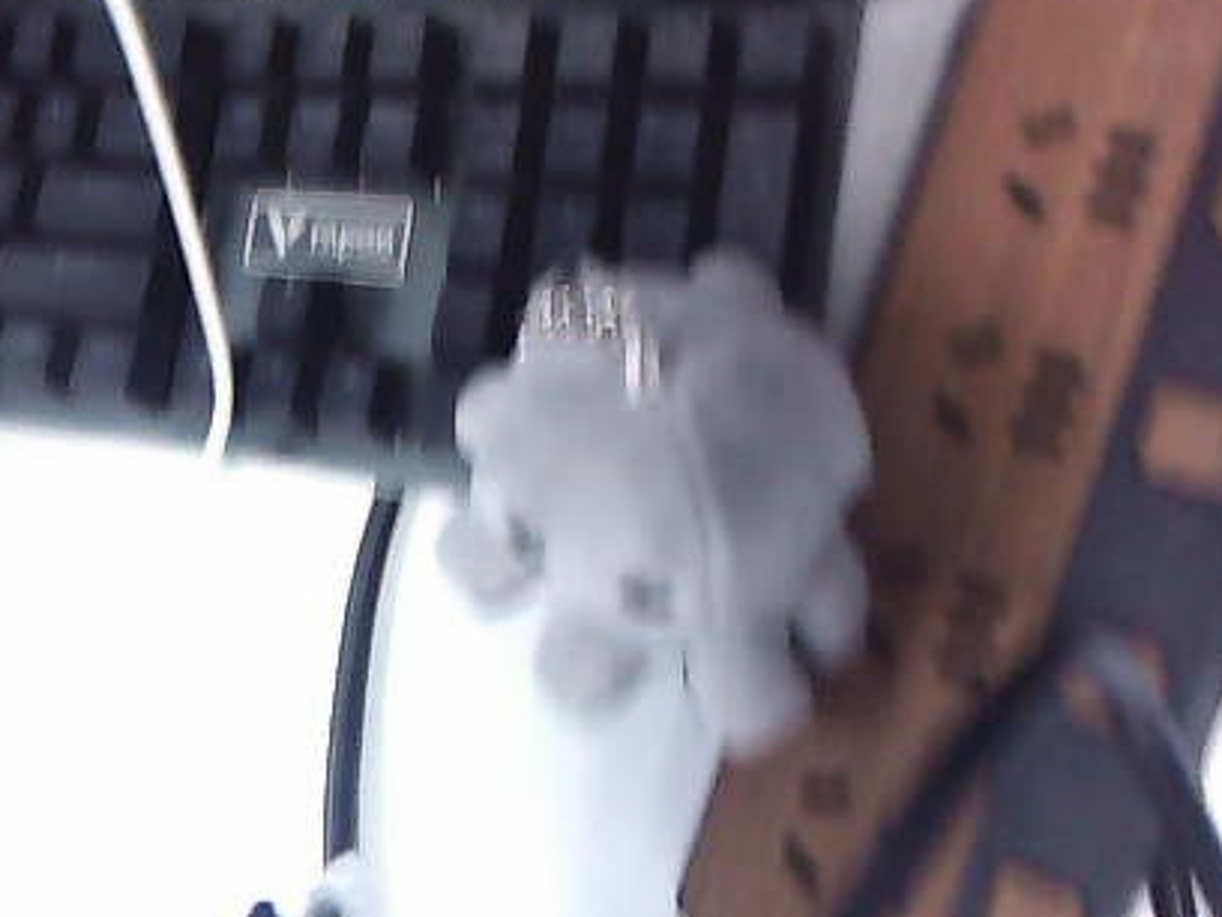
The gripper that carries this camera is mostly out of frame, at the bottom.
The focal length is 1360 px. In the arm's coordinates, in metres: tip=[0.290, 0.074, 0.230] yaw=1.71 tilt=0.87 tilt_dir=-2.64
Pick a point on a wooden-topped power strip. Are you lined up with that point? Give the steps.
Wooden-topped power strip: pixel (1031, 480)
Spot straight below the gripper: (746, 809)
Error right in the image ~ 0.052 m
Error up in the image ~ 0.057 m
Image right, in the arm's axes = (cos(yaw), sin(yaw)) = (cos(1.71), sin(1.71)) = (-0.139, 0.990)
Image up, in the arm's axes = (-sin(yaw), cos(yaw)) = (-0.990, -0.139)
Move = error right * image right + error up * image up = 0.052 * (-0.139, 0.990) + 0.057 * (-0.990, -0.139) = (-0.064, 0.044) m
Goal = tip + move = (0.290, 0.074) + (-0.064, 0.044) = (0.226, 0.118) m
Length of the move = sqrt((-0.064)**2 + 0.044**2) = 0.078 m
Lined up (within 0.02 m)? 0.078 >= 0.02, so no
